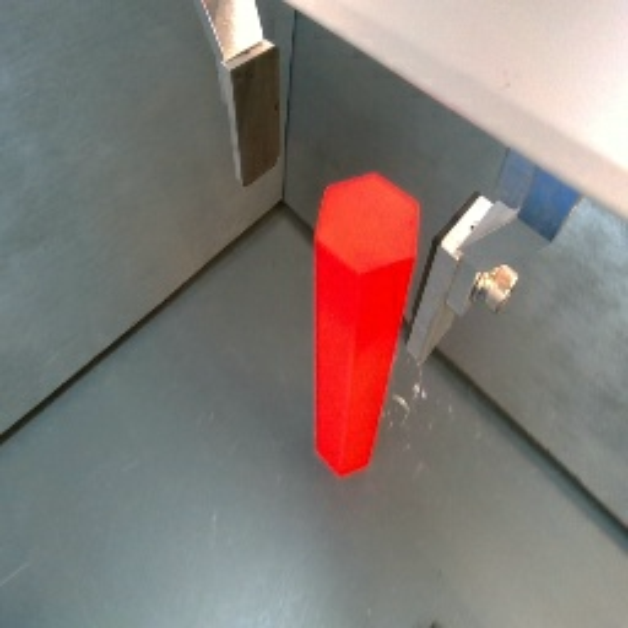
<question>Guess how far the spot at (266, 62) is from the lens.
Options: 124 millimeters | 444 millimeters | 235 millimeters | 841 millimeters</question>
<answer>124 millimeters</answer>
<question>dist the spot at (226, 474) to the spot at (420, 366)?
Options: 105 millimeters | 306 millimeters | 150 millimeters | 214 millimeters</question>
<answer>150 millimeters</answer>
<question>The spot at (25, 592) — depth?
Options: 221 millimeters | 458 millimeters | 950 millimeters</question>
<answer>221 millimeters</answer>
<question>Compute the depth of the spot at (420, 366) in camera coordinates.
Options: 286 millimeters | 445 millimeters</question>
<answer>286 millimeters</answer>
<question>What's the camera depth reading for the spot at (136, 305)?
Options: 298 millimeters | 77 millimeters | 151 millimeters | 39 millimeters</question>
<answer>298 millimeters</answer>
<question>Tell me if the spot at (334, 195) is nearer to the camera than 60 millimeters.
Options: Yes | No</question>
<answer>No</answer>
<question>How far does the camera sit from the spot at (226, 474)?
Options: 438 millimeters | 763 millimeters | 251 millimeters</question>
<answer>251 millimeters</answer>
